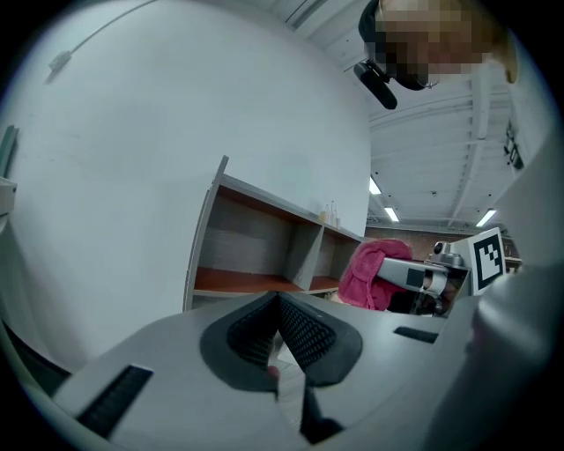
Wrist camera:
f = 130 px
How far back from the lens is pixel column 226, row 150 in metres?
About 0.35 m from the camera.
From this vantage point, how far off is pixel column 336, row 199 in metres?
Its depth is about 0.66 m.
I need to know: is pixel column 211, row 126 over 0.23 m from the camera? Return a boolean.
true
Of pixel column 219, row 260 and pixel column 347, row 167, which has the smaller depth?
Pretty sure it's pixel column 219, row 260.
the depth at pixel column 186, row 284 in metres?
Roughly 0.30 m.
